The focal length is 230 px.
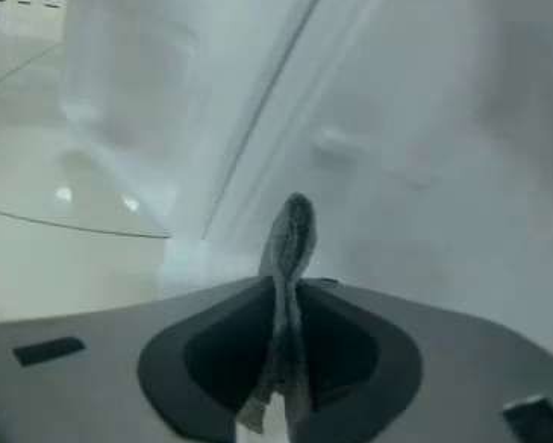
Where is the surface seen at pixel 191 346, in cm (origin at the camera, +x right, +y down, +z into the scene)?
(-2.4, 3.7, 6.4)

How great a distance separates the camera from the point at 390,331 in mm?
65

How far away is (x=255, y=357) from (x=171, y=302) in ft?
0.146

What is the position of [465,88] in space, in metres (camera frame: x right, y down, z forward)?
(0.132, -0.083, 0.110)

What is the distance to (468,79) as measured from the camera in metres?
0.105

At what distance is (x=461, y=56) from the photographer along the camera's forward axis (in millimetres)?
93

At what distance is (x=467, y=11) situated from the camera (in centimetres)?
7.1

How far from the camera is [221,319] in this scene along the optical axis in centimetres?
7.7

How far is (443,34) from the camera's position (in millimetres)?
85

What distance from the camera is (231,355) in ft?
0.271

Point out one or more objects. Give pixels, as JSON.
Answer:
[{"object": "grey cloth", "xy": [288, 235]}, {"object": "white cabinet wall", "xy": [528, 114]}]

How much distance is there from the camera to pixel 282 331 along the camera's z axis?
0.356 ft
